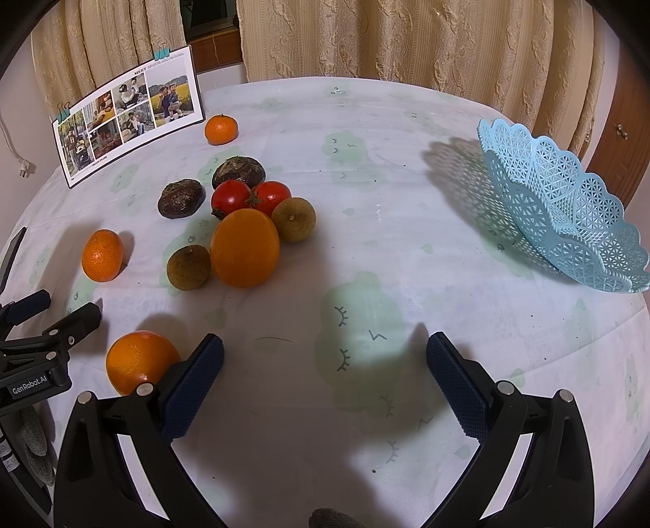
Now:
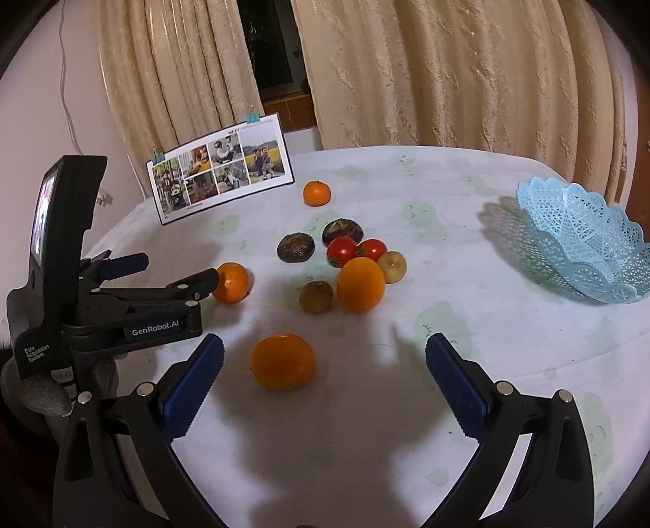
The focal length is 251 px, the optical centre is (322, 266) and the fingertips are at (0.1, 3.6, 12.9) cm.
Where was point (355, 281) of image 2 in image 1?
[234, 244]
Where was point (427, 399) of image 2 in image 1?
[343, 422]
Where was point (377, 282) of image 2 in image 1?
[266, 243]
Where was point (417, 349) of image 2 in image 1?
[326, 346]
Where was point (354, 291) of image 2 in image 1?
[233, 259]
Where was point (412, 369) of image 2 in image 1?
[319, 377]
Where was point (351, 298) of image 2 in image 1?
[230, 269]
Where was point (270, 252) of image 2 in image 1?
[154, 207]
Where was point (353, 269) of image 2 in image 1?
[232, 227]
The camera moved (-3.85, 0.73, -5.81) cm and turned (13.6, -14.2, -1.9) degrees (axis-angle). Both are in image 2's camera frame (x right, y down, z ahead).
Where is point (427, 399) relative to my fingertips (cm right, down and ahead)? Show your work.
Match in image 1: (343, 422)
Lens distortion: large, but it has little effect on this depth
Corrected for the turn = (343, 422) rotated by (-13.6, 14.2, 1.9) degrees = (413, 537)
Disparity in y = 537 - 399 = 138 px
Pixels from centre = 537 - 266 = 271 px
Depth = (focal length * move down - pixels from centre * move ahead) / disparity = (251 * 0.73 - 271 * (-5.81)) / 138 = (183.23 - (-1574.51)) / 138 = 1757.74 / 138 = 12.7 cm
Right of the camera ≈ 6.4 cm
Down from the camera ≈ 8.1 cm
Offset = (right, down, depth) - fingertips = (6.4, 8.1, 12.7) - (0.1, 3.6, 12.9) = (6.3, 4.5, -0.2) cm
Between the fingers? no
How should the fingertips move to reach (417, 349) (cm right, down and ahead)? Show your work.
Match in image 1: (326, 346)
Lens distortion: too large to triangulate
Depth by eye ≈ 15.7 cm
Right of the camera ≈ 6.5 cm
Down from the camera ≈ 5.7 cm
Offset = (right, down, depth) - fingertips = (6.5, 5.7, 15.7) - (0.1, 3.6, 12.9) = (6.4, 2.1, 2.8) cm
Between the fingers? no
